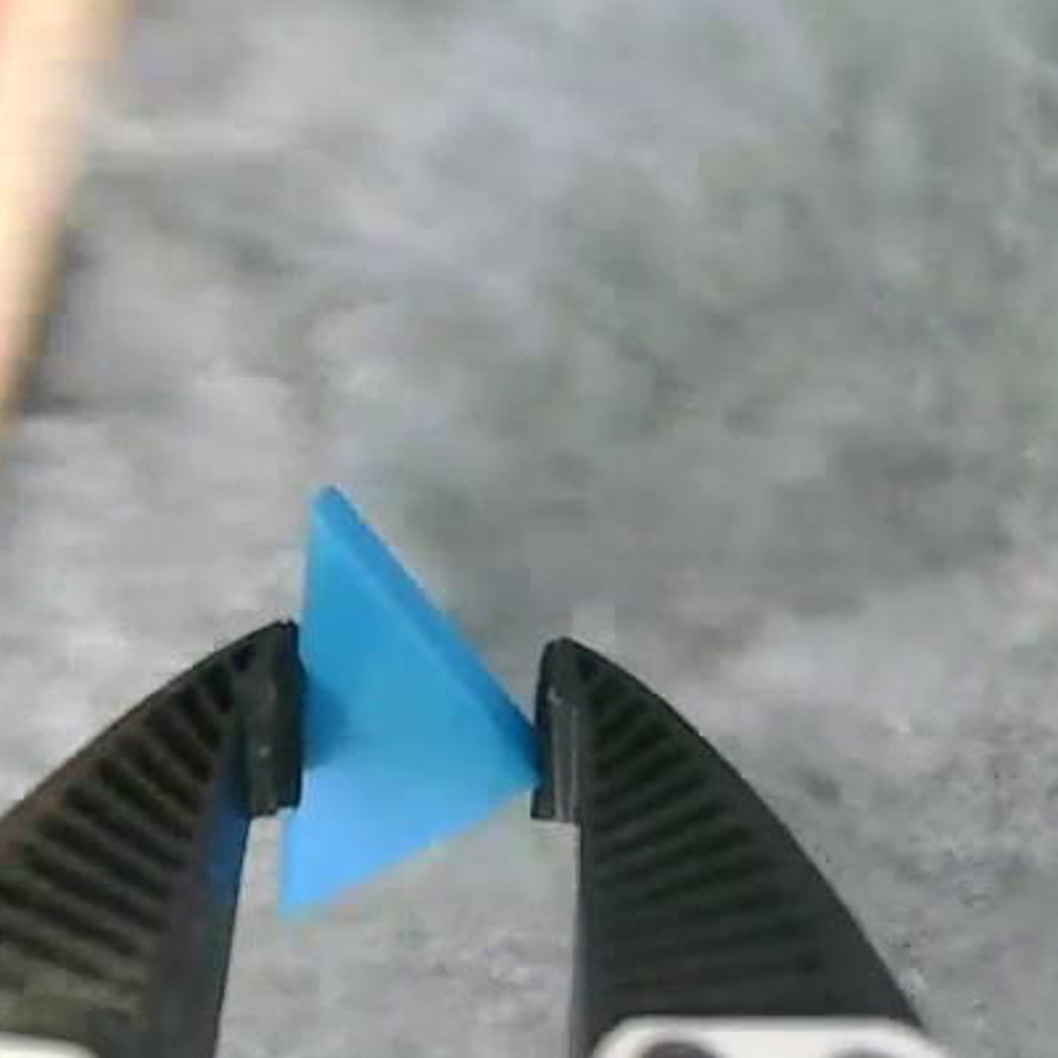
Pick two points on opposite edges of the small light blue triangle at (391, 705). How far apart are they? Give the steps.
Real span: about 2.2 cm
Edge pixels: (305, 700), (523, 714)
Span in the image = sqrt((523 - 305)^2 + (714 - 700)^2) = 218 px
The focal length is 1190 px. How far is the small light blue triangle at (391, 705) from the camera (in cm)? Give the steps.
Distance from the camera = focal length * real span / span in the image = 1190 * 2.2 / 218 = 12.0 cm
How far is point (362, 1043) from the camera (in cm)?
17.7
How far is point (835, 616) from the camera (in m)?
0.146
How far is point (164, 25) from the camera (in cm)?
11.8
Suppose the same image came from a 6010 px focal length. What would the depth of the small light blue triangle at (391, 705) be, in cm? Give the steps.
Distance from the camera = focal length * real span / span in the image = 6010 * 2.2 / 218 = 60.7 cm
